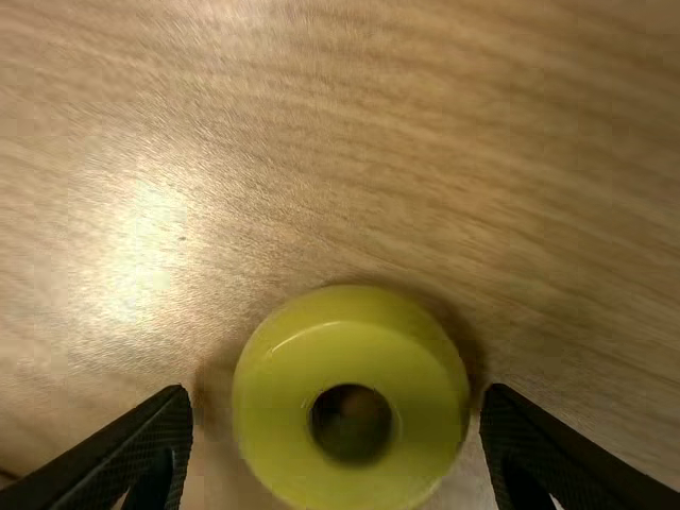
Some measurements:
How far into the scene is the point at (643, 374), counting from the camera? Answer: 0.09 m
What distance separates the point at (480, 220) from the camera? Answer: 0.09 m
What's the depth of the point at (457, 90) in this frame? Answer: 0.08 m
